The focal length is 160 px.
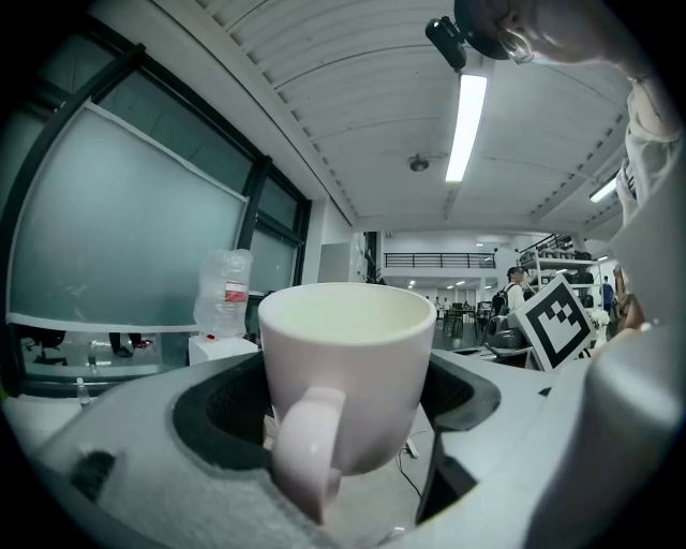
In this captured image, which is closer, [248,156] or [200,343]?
[200,343]

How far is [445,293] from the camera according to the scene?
4195 mm

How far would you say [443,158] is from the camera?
4.926 ft

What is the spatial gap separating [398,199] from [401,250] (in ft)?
7.269

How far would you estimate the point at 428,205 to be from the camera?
8.084ft

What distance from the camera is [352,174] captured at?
2016mm

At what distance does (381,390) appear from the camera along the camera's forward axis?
0.200ft

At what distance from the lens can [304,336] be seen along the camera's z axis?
0.199 feet

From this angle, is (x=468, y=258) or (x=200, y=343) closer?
(x=200, y=343)

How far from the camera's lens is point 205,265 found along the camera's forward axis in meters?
0.647

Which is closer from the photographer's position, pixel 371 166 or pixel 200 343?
pixel 200 343

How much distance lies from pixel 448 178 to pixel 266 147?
1921 mm

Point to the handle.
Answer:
(310,446)

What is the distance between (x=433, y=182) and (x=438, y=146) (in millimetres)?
633

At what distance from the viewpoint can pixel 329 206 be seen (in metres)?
2.241

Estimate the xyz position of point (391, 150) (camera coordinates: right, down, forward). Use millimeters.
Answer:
(569, -1436, 1562)

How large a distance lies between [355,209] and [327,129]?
5.286ft

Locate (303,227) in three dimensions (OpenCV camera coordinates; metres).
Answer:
(-0.535, -0.646, 2.155)
